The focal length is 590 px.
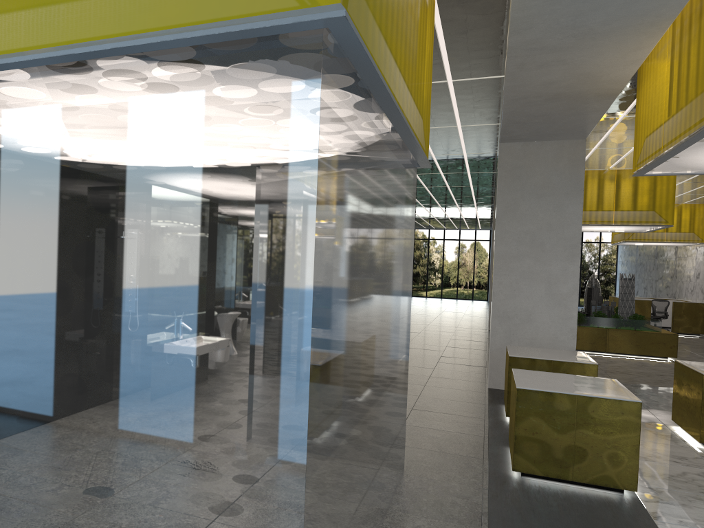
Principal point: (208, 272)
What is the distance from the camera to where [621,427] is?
22.4 feet

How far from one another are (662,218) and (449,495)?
53.7 feet

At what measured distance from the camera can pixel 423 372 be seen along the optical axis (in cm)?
1450

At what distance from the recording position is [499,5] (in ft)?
24.0

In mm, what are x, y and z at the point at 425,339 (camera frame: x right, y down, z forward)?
(7741, 2400, 21007)

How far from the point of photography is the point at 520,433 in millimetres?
7268

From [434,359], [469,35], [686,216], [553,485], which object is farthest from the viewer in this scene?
[686,216]

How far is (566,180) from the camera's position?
12.2m

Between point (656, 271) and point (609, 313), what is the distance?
1829 cm

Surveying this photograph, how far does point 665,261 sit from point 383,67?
121 ft

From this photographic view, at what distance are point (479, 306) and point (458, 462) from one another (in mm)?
37096

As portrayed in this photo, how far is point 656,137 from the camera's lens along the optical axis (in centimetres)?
781

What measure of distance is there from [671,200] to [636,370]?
18.7 ft

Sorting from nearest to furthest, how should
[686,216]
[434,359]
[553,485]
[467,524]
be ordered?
1. [467,524]
2. [553,485]
3. [434,359]
4. [686,216]

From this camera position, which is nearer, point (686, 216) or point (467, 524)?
point (467, 524)

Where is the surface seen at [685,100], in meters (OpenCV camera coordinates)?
(5.45, -1.98, 6.72)

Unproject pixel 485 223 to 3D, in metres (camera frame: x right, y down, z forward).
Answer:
(19.54, -3.53, 41.56)

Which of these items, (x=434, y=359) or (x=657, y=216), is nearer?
(x=434, y=359)

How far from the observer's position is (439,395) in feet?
39.1

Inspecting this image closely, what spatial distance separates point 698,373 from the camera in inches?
358

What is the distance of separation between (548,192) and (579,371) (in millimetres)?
4502

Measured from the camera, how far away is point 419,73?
622 centimetres

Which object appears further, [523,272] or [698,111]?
[523,272]
